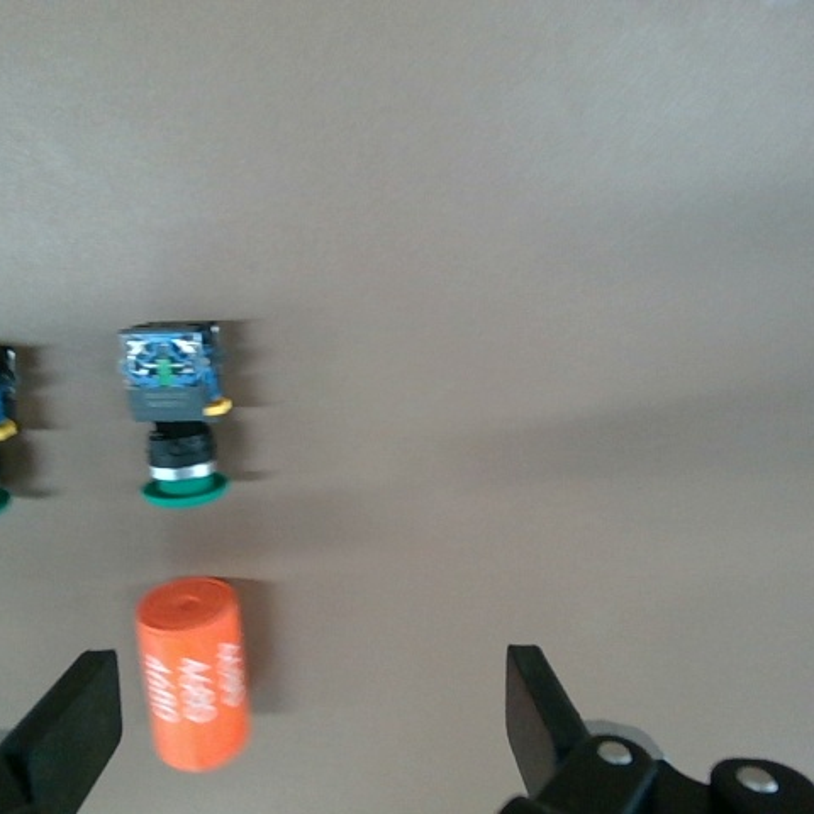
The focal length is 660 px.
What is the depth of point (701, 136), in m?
0.256
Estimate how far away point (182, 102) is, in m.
0.262
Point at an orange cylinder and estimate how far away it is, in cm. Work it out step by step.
Position in the image: (189, 618)
Edge pixels: (182, 578), (207, 768)
Size in pixels = sqrt((207 - 182)^2 + (768 - 578)^2) = 192 px
Actual size: about 9.0 cm
Distance = focal length * actual size / size in pixels = 660 * 9.0 / 192 = 30.9 cm
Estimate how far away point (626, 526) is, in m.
0.308
